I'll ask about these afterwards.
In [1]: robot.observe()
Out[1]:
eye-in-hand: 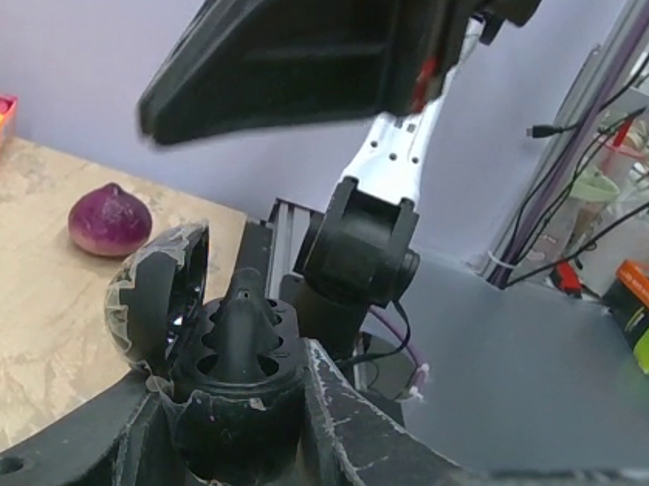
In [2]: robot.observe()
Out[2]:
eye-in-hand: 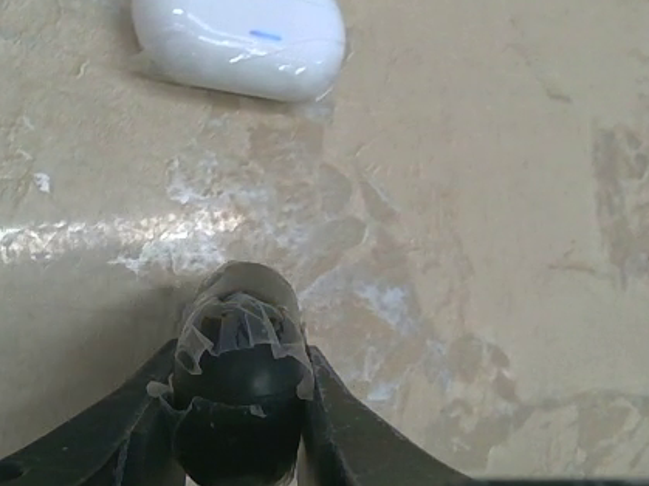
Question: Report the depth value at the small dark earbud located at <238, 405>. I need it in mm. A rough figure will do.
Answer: 100

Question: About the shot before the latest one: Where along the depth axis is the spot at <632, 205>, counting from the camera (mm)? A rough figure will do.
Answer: 859

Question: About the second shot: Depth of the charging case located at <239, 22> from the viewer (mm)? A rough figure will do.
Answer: 165

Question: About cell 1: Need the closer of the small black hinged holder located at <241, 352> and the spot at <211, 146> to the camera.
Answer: small black hinged holder located at <241, 352>

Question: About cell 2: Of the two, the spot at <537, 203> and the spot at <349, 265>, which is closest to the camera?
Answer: spot at <349, 265>

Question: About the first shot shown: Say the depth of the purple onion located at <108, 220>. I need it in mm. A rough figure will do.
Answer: 523

